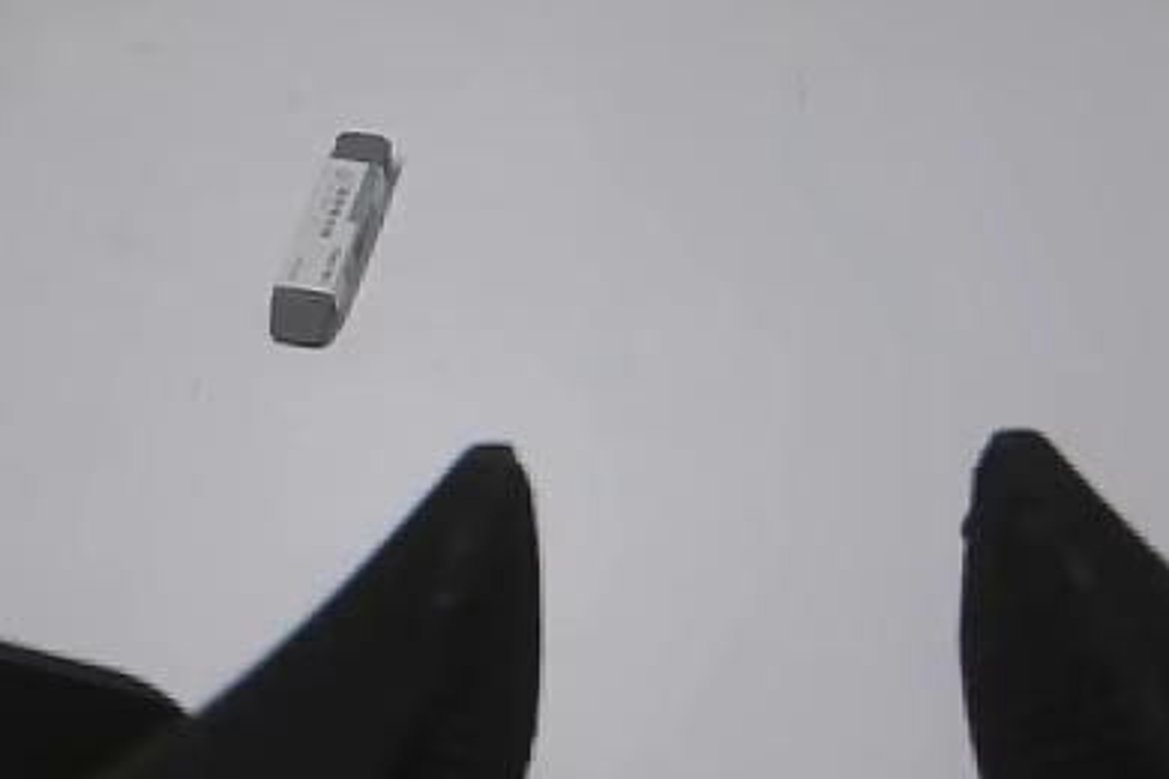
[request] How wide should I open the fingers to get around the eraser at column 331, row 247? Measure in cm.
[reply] approx. 1.9 centimeters
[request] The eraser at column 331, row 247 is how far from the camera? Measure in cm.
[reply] approx. 37.9 centimeters
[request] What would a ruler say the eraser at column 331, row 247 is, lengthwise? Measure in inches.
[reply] approx. 2.4 inches
